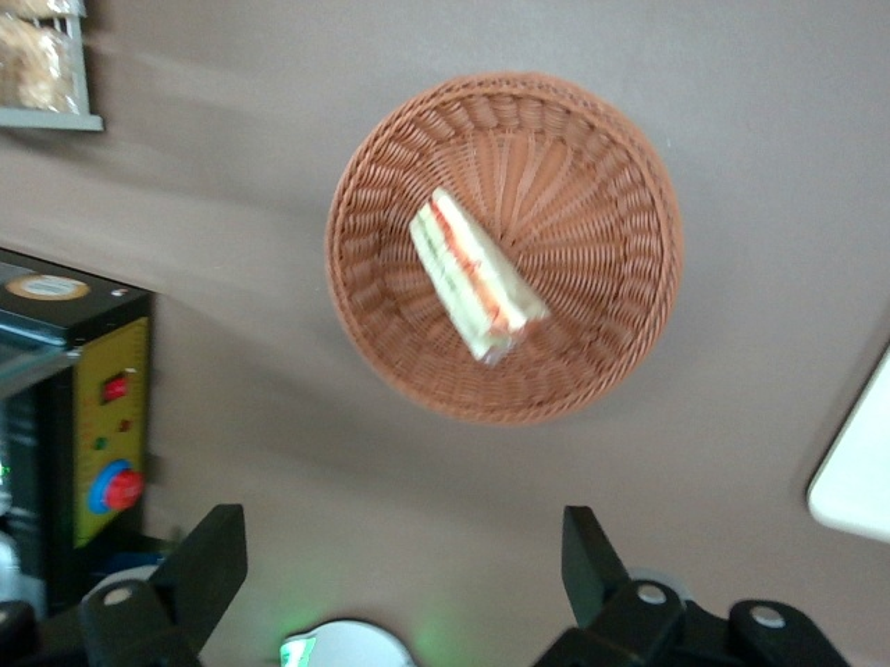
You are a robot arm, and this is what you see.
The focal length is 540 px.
Prompt: How wide should I open the fingers to get around the round reddish-brown basket seen at column 554, row 173?
a) 120.8 cm b) 58.9 cm c) 247.7 cm d) 28.7 cm
Response: d

